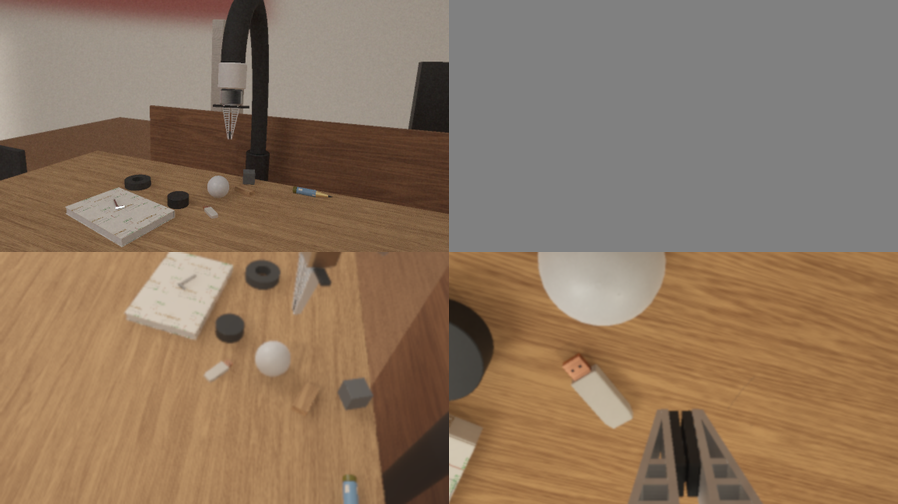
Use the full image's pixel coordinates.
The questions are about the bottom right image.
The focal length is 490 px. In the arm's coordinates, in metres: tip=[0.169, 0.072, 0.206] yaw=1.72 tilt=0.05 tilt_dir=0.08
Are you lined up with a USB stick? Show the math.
USB stick: pixel (598, 391)
Where the gripper would land: (658, 255)
Gap right in the image ≈ -0.032 m
Gap up in the image ≈ -0.090 m
Image right, in the arm's axes = (cos(yaw), sin(yaw)) = (cos(1.72), sin(1.72)) = (-0.149, 0.989)
Image up, in the arm's axes = (-sin(yaw), cos(yaw)) = (-0.989, -0.149)
Move = gap right × image right + gap up × image up = -0.032 × (-0.149, 0.989) + (-0.090) × (-0.989, -0.149) = (0.094, -0.018) m
New position = tip + move = (0.169, 0.072) + (0.094, -0.018) = (0.263, 0.054) m
Distance to move = √(0.094² + (-0.018)²) = 0.096 m
Lined up (within 0.02 m)? 0.096 ≥ 0.02, so no
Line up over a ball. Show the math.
Ball: pixel (601, 260)
Where the gripper would land: (658, 255)
Gap right in the image ≈ -0.023 m
Gap up in the image ≈ 0.002 m
Image right, in the arm's axes = (cos(yaw), sin(yaw)) = (cos(1.72), sin(1.72)) = (-0.149, 0.989)
Image up, in the arm's axes = (-sin(yaw), cos(yaw)) = (-0.989, -0.149)
Move = gap right × image right + gap up × image up = -0.023 × (-0.149, 0.989) + 0.002 × (-0.989, -0.149) = (0.001, -0.023) m
New position = tip + move = (0.169, 0.072) + (0.001, -0.023) = (0.170, 0.049) m
Distance to move = √(0.001² + (-0.023)²) = 0.023 m
Lined up already (within 0.02 m)? 0.023 ≥ 0.02, so no
